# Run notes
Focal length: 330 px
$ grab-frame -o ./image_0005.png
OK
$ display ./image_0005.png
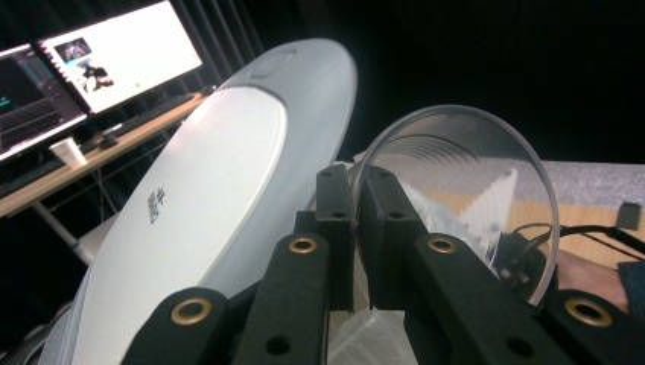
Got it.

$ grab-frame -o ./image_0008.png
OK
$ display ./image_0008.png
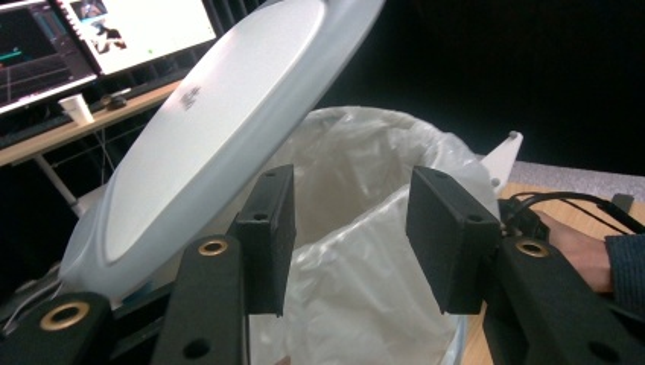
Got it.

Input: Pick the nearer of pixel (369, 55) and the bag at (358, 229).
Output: The bag at (358, 229)
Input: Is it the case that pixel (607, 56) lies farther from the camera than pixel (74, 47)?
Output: No
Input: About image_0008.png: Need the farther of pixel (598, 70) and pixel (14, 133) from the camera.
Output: Pixel (14, 133)
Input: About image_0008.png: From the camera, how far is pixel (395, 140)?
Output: 0.23 meters
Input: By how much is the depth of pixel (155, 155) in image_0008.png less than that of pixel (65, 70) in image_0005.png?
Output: 1.22 meters
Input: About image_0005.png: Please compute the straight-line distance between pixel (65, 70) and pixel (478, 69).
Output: 1.67 meters
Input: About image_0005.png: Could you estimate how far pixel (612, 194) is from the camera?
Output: 1.06 meters
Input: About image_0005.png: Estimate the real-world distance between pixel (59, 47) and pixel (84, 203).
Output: 0.71 meters
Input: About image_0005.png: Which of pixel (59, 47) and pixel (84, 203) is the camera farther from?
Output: Pixel (84, 203)
